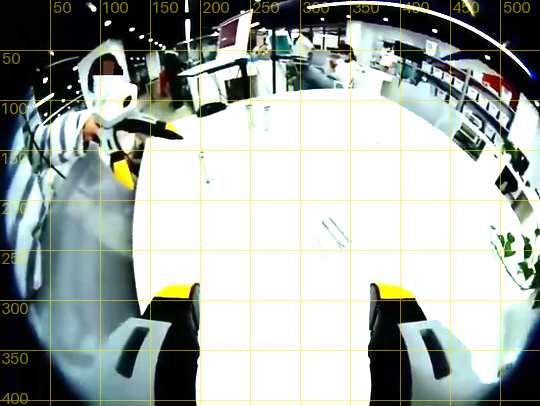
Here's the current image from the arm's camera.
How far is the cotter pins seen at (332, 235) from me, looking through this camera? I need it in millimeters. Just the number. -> 238
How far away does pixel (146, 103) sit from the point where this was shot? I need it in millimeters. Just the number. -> 3393
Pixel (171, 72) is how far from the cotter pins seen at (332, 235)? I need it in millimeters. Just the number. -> 3920
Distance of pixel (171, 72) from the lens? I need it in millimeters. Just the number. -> 2240
